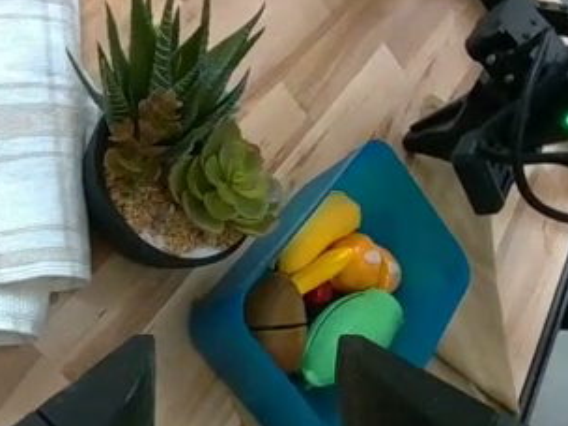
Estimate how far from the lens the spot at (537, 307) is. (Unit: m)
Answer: 0.637 m.
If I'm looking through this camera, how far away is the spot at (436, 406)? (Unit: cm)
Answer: 7.8 cm.
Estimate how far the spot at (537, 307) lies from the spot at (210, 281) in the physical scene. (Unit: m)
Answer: 0.394 m.
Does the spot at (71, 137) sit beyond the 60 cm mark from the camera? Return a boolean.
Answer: False
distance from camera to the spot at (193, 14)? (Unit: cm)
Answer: 43.9 cm.
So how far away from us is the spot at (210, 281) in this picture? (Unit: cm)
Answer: 38.4 cm.
